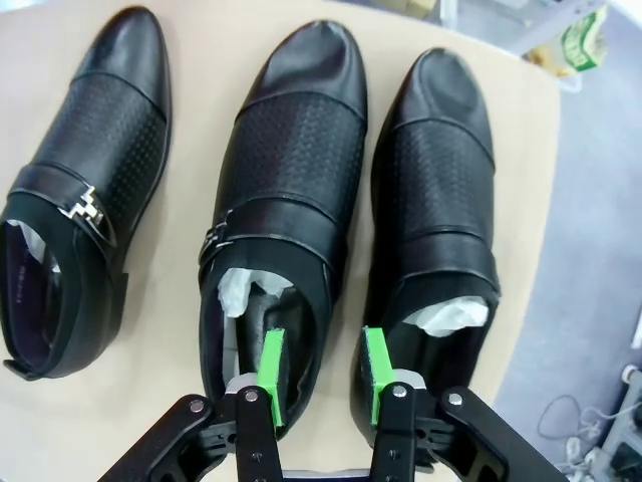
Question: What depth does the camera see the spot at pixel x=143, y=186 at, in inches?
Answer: 8.7 in

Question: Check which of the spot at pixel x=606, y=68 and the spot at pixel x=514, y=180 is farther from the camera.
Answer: the spot at pixel x=606, y=68

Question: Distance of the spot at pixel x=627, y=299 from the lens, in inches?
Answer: 49.2 in

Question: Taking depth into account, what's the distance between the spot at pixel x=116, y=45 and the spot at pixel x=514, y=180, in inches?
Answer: 12.2 in

